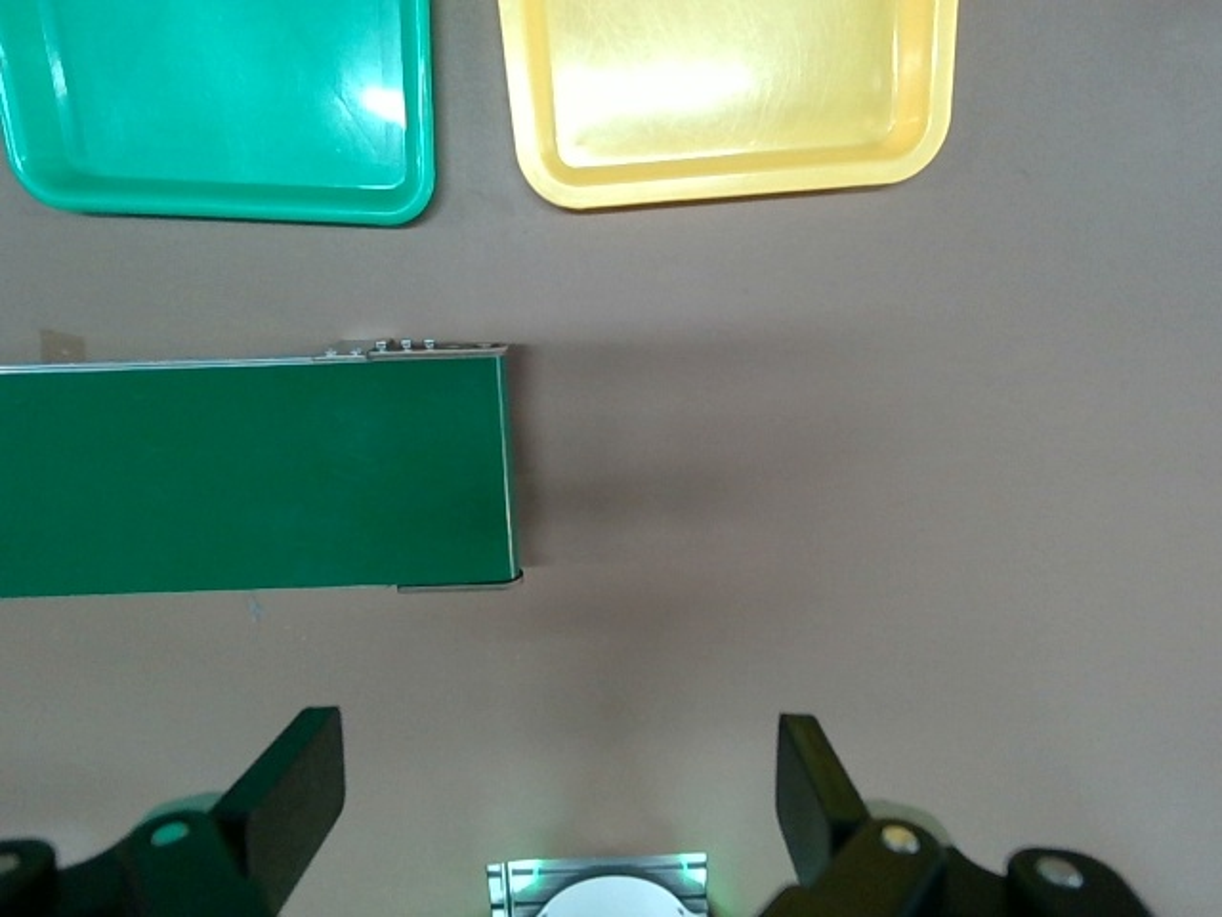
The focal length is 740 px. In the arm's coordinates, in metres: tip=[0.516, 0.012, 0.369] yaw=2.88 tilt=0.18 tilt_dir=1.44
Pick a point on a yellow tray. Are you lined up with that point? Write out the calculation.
Yellow tray: pixel (642, 100)
Where the gripper would land: (581, 394)
Gap right in the image ≈ 0.043 m
Gap up in the image ≈ 0.187 m
Image right, in the arm's axes = (cos(yaw), sin(yaw)) = (cos(2.88), sin(2.88)) = (-0.966, 0.259)
Image up, in the arm's axes = (-sin(yaw), cos(yaw)) = (-0.259, -0.966)
Move = gap right × image right + gap up × image up = 0.043 × (-0.966, 0.259) + 0.187 × (-0.259, -0.966) = (-0.090, -0.170) m
Goal = tip + move = (0.516, 0.012) + (-0.090, -0.170) = (0.426, -0.158) m
Length of the move = √((-0.090)² + (-0.170)²) = 0.192 m
Lined up (within 0.02 m)? 0.192 ≥ 0.02, so no
